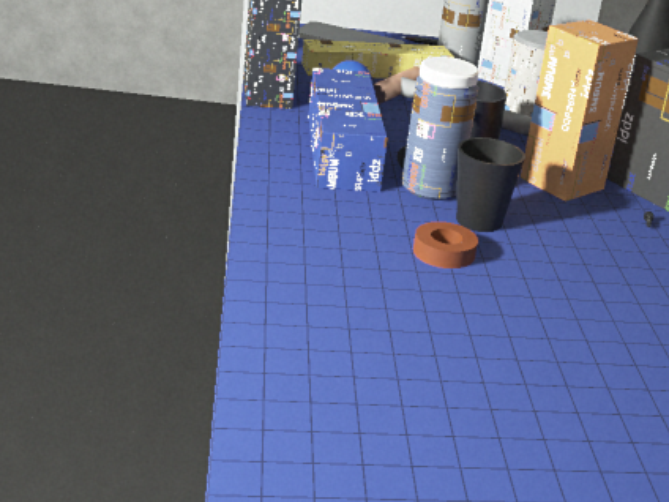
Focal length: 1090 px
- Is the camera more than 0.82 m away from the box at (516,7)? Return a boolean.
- True
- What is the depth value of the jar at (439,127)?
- Around 1.14 m.
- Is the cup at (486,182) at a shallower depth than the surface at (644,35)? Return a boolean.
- True
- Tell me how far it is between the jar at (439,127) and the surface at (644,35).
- Around 0.38 m.
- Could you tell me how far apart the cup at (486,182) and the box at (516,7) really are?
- Around 0.49 m.
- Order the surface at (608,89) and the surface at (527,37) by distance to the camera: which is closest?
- The surface at (608,89).
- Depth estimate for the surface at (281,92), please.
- Around 1.37 m.
